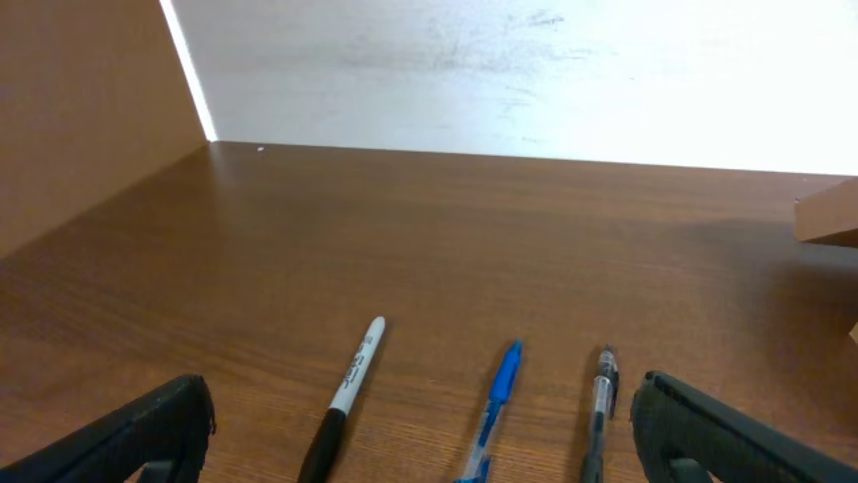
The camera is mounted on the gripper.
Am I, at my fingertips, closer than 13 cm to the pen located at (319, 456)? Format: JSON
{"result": false}
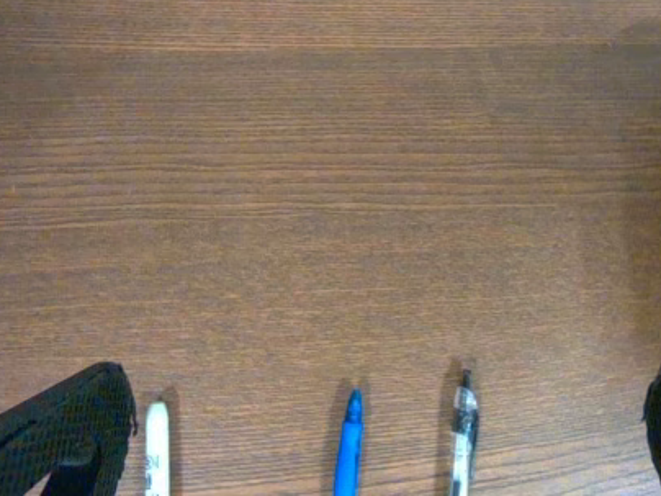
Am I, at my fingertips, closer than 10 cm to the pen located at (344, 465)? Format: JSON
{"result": false}
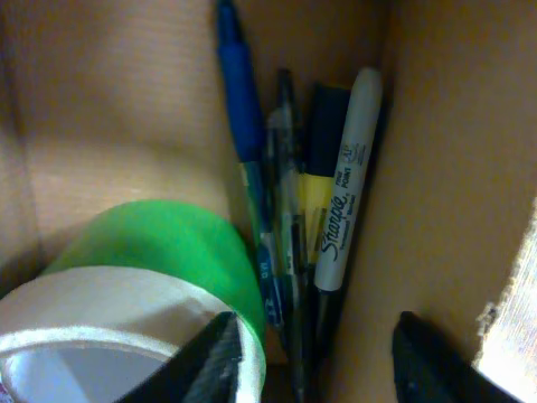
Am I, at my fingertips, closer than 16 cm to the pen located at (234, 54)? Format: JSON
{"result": true}
